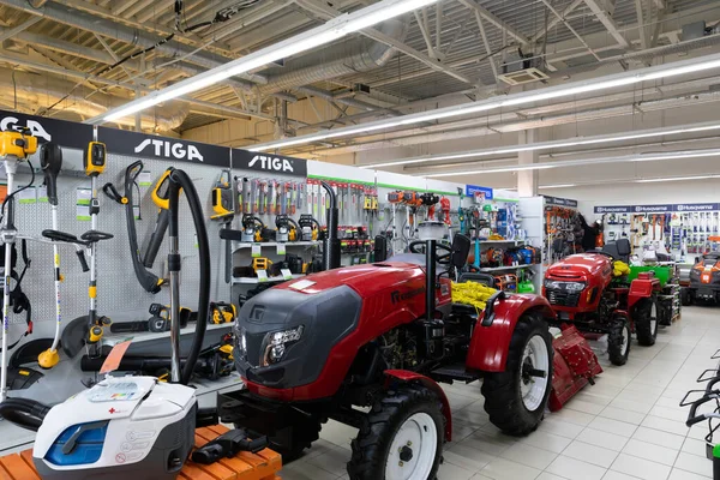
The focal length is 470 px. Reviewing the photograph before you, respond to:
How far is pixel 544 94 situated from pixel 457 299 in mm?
3415

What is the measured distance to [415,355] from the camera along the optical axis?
2.79 metres

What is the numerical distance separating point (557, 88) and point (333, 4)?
2.79m

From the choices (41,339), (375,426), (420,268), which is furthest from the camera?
(41,339)

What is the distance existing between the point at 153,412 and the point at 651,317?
5.96 m

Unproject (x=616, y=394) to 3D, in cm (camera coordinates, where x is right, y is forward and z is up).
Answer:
(223, 409, -134)

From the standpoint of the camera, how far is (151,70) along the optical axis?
7184mm

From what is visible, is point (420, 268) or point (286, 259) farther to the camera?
point (286, 259)

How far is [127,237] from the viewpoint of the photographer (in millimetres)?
4105

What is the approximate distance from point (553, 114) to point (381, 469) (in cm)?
994

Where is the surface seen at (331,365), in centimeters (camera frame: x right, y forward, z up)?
(-13, 216, -58)

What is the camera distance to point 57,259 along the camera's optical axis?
11.0ft

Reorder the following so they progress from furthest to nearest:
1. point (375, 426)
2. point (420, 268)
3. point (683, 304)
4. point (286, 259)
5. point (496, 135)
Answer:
point (496, 135), point (683, 304), point (286, 259), point (420, 268), point (375, 426)

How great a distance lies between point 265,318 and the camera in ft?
7.14

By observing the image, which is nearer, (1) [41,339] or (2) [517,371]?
(2) [517,371]

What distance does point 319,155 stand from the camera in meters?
14.6

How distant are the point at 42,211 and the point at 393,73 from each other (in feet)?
25.2

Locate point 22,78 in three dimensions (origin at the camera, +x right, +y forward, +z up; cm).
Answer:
(-598, 831, 286)

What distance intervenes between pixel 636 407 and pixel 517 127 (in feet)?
24.7

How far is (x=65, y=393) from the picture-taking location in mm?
3721

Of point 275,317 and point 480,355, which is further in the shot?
point 480,355

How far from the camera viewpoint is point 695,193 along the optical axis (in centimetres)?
1138

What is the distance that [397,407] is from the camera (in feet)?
6.98
